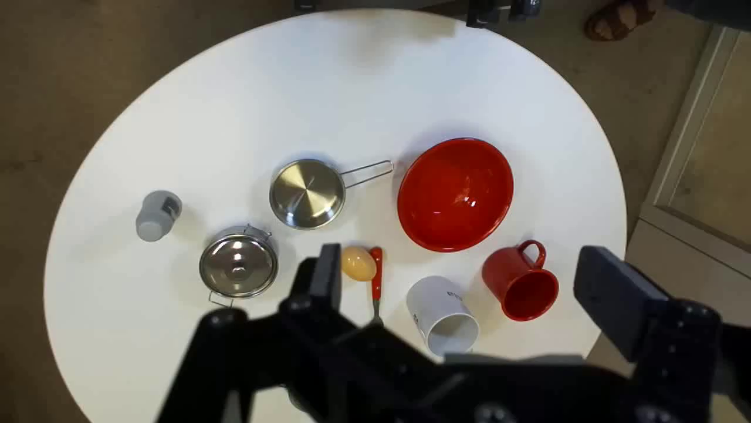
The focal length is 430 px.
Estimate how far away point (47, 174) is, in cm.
124.2
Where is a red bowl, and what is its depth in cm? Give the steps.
Position in the image: (457, 184)
Edges: (411, 238), (499, 151)
Apparent size = √((499 − 411)² + (238 − 151)²) = 124 px
Actual size ≈ 16.5 cm
Distance from the camera = focal length × actual size / apparent size = 430 × 16.5 / 124 = 57.2 cm
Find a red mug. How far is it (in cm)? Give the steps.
Position in the image: (523, 284)
Edges: (507, 247), (535, 318)
Apparent size = √((535 − 507)² + (318 − 247)²) = 76 px
Actual size ≈ 11.4 cm
Distance from the camera = focal length × actual size / apparent size = 430 × 11.4 / 76 = 64.5 cm
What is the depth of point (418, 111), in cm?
57.3
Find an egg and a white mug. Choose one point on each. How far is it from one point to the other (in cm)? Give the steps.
Egg: at (358, 263), depth ≈ 60.1 cm
White mug: at (444, 319), depth ≈ 67.2 cm
Offset in the image plane ≈ 16.2 cm
Depth offset = 67.2 − 60.1 = 7.1 cm
Straight-line distance = √(offset in the image plane² + depth offset²) = √(16.2² + 7.1²) = 17.7 cm
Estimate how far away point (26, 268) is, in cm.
132.6
